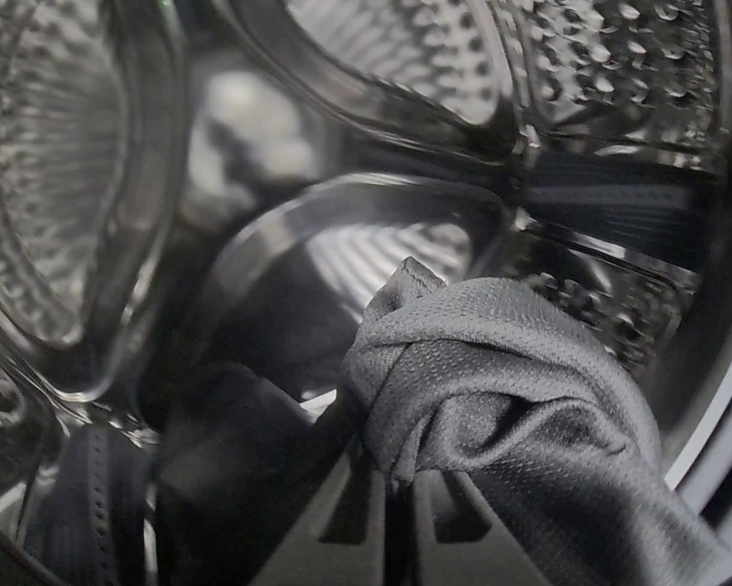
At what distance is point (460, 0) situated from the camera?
8.21 inches

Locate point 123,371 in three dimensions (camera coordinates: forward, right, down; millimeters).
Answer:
(205, -183, 63)

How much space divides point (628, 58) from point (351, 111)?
0.686 ft

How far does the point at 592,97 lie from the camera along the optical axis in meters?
0.186

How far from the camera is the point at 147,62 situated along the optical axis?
12.4 cm

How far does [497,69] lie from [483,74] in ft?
0.058

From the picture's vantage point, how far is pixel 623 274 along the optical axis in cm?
19.8

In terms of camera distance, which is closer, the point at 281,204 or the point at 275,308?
the point at 281,204

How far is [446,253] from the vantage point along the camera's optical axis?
0.985ft

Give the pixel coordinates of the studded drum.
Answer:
(29, 147)

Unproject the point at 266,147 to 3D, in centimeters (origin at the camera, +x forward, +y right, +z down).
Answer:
(16.7, -5.9, -8.3)

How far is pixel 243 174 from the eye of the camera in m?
0.170

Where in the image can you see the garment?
[499,399]

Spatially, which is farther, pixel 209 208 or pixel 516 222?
pixel 516 222

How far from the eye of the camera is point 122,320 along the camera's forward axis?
0.187 metres

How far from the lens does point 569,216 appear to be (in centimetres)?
21.6

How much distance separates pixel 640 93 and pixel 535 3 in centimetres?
11.6

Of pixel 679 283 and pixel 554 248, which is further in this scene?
pixel 554 248
